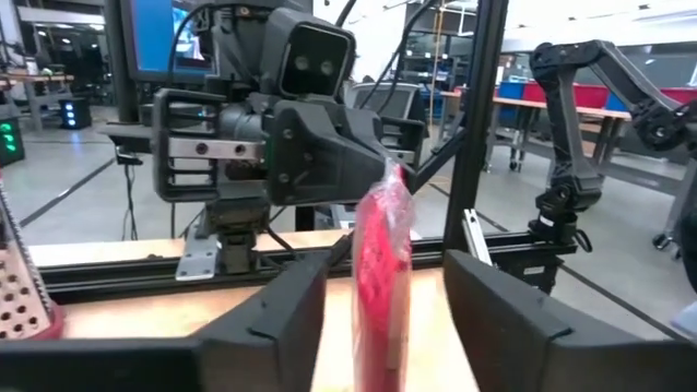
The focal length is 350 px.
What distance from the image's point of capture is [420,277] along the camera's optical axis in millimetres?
560

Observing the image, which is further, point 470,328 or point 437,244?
point 437,244

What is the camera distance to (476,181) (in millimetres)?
568

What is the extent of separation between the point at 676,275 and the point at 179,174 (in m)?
3.132

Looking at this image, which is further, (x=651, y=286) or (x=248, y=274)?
(x=651, y=286)

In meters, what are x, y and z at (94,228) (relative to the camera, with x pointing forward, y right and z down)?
(2.316, -1.669, 0.216)

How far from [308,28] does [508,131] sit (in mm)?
4198

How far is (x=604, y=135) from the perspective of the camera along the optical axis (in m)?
3.340

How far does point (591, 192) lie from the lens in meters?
0.616

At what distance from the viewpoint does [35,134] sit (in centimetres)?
453.4

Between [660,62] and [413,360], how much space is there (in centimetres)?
459.2

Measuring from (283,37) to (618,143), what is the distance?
13.766 feet

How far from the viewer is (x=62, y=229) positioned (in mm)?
2272

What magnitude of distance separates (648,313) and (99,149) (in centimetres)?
521.4

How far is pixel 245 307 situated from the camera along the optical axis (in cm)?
7.0

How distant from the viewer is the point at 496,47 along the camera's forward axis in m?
0.500

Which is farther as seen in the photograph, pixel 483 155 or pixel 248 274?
pixel 483 155

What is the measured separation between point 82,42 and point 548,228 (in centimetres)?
572.6

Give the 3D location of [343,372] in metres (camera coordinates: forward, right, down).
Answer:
(0.371, -0.005, 0.187)

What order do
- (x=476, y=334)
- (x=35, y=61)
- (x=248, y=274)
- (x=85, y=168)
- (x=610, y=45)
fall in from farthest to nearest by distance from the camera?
1. (x=35, y=61)
2. (x=85, y=168)
3. (x=610, y=45)
4. (x=248, y=274)
5. (x=476, y=334)

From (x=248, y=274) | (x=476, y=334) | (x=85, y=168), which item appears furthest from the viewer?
(x=85, y=168)

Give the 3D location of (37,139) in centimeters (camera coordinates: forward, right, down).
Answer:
(436.8, -383.9, -70.1)

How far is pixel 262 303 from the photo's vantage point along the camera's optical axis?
7.1cm
